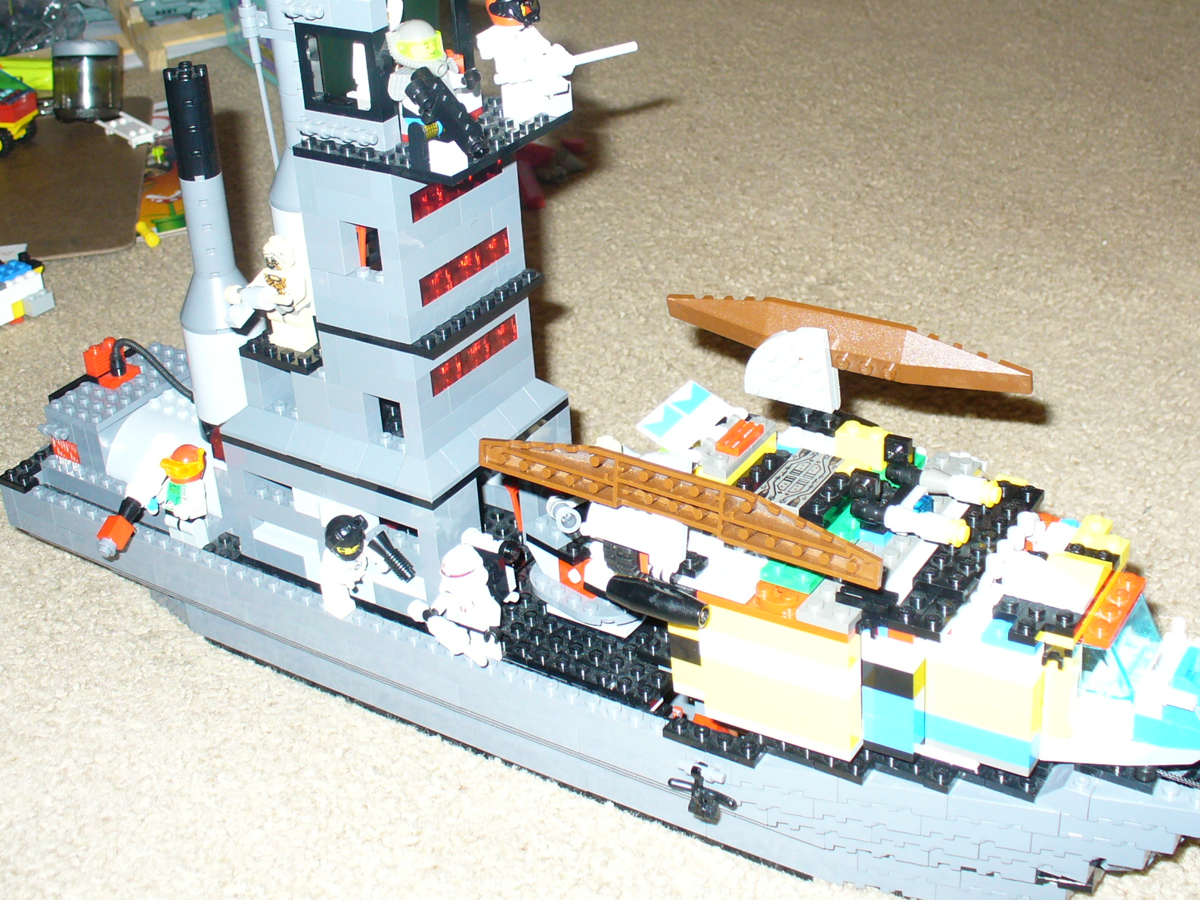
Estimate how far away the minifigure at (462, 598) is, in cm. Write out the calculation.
Opposite edges: (446, 553), (487, 665)
Actual span ~ 3.8 cm
Apparent span = sqrt((487 - 446)**2 + (665 - 553)**2) = 119 px
Focal length ~ 1660 px
Depth = focal length * actual span / apparent span = 1660 * 3.8 / 119 = 53.0 cm
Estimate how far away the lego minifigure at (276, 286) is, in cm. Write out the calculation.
Opposite edges: (279, 235), (280, 348)
Actual span ~ 3.8 cm
Apparent span = sqrt((280 - 279)**2 + (348 - 235)**2) = 113 px
Depth = focal length * actual span / apparent span = 1660 * 3.8 / 113 = 55.8 cm
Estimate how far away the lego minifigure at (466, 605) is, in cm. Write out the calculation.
Opposite edges: (446, 553), (487, 665)
Actual span ~ 3.8 cm
Apparent span = sqrt((487 - 446)**2 + (665 - 553)**2) = 119 px
Depth = focal length * actual span / apparent span = 1660 * 3.8 / 119 = 53.0 cm
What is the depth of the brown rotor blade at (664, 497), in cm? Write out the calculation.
Opposite edges: (480, 439), (883, 566)
Actual span ~ 11.5 cm
Apparent span = sqrt((883 - 480)**2 + (566 - 439)**2) = 423 px
Depth = focal length * actual span / apparent span = 1660 * 11.5 / 423 = 45.1 cm
